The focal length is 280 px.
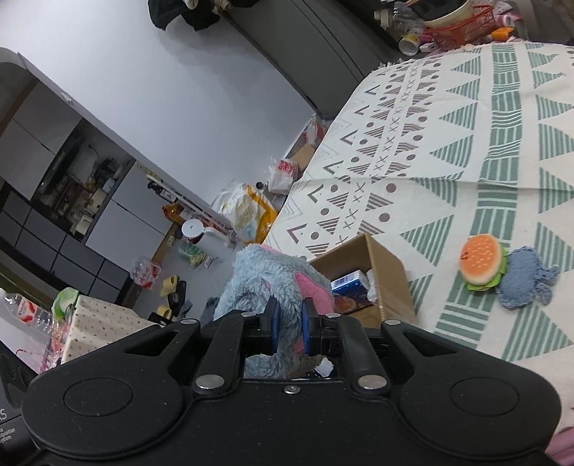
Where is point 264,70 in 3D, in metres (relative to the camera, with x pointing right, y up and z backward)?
(-0.135, 0.949, -1.415)

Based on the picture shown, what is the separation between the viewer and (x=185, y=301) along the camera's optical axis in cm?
162.1

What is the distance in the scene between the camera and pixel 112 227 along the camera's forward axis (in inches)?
80.84

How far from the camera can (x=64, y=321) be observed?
51.3 cm

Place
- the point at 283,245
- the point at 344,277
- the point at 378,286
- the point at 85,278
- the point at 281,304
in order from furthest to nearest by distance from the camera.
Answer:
the point at 85,278
the point at 283,245
the point at 344,277
the point at 378,286
the point at 281,304

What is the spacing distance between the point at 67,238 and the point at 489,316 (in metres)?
3.087

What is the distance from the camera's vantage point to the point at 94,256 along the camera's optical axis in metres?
2.340

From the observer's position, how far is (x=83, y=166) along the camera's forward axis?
6.949 ft

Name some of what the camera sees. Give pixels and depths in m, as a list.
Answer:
- small blue knitted toy (525, 280): 0.177 m
- burger-shaped soft toy (482, 264): 0.213 m

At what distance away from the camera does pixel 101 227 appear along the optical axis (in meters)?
1.987

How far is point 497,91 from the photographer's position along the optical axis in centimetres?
31.2

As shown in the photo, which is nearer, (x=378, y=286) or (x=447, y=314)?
(x=378, y=286)

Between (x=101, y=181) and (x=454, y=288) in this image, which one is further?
(x=101, y=181)

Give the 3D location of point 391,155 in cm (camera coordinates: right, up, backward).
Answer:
(17.8, 13.4, -44.0)

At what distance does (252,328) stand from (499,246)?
0.245 m

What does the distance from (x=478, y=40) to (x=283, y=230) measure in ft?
2.079

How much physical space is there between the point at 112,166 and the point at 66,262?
1.116 metres

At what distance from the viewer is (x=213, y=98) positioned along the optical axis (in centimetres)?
128.3
